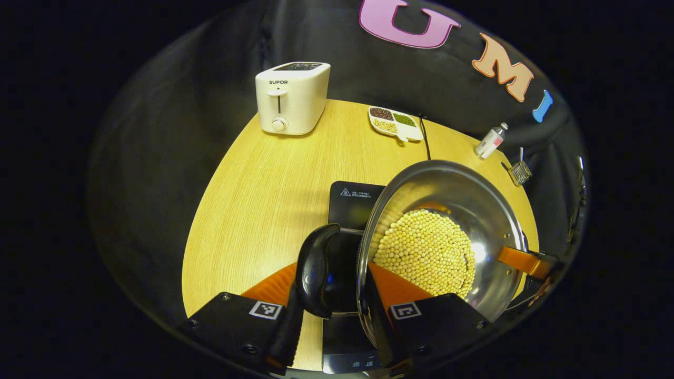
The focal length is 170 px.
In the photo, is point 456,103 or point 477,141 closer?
point 456,103

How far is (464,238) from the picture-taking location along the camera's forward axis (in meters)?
0.200

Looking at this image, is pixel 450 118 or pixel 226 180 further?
pixel 450 118

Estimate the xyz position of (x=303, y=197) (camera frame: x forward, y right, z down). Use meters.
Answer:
(0.263, -0.055, 0.010)

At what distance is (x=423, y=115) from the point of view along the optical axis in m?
0.540

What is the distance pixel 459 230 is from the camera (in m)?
0.206

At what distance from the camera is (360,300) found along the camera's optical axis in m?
0.090

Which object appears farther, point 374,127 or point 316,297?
point 374,127

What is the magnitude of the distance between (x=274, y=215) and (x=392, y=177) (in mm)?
233

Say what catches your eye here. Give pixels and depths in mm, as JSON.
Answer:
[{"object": "cooktop", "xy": [354, 196], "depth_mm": 222}, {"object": "black side handle", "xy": [314, 271], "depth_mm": 96}, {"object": "toaster", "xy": [291, 97], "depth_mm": 253}, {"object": "snack tray", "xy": [395, 123], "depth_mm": 433}]

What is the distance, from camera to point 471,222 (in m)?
0.204

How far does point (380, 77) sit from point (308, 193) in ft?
1.650

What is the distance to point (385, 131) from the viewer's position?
1.305 ft

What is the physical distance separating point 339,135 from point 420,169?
26.0cm

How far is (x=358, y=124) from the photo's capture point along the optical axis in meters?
0.423

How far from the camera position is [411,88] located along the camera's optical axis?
0.442 m

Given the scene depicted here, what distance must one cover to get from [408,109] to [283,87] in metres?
0.495

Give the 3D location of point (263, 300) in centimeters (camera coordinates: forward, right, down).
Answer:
(7.1, -4.3, 7.2)
